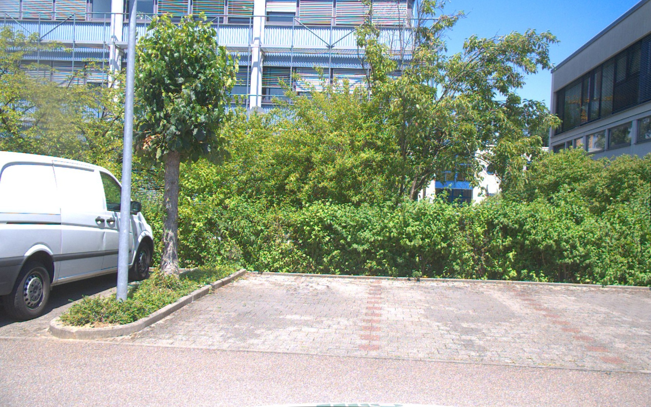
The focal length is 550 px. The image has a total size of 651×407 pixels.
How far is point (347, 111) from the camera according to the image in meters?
11.6

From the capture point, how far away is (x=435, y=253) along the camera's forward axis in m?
10.5

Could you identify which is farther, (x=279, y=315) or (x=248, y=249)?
(x=248, y=249)

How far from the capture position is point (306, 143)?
37.9 ft

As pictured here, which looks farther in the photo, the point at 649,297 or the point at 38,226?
the point at 649,297

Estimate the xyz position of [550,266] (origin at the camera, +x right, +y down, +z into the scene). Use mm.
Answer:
(4135, 1183, 10301)

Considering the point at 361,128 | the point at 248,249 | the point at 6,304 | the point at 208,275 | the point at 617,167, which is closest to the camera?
the point at 6,304

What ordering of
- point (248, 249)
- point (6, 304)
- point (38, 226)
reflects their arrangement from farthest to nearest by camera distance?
point (248, 249), point (38, 226), point (6, 304)

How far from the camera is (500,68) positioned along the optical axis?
12924 millimetres

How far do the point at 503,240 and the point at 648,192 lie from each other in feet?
19.8

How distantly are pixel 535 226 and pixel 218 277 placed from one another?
575 cm

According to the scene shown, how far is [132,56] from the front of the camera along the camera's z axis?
640cm

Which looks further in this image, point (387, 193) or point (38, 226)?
point (387, 193)

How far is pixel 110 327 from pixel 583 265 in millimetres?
8421

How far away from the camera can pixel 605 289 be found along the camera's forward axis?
9.60 metres

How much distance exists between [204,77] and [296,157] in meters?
5.63

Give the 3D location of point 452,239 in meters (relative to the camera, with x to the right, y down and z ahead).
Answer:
(2.28, 0.70, 10.25)

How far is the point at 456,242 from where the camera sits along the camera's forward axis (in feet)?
33.8

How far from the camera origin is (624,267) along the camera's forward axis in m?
9.95

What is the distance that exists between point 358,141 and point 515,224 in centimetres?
355

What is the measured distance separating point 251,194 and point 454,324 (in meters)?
7.17

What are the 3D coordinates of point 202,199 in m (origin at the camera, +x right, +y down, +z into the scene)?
(-2.88, -0.01, 12.26)

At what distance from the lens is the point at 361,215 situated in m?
10.4
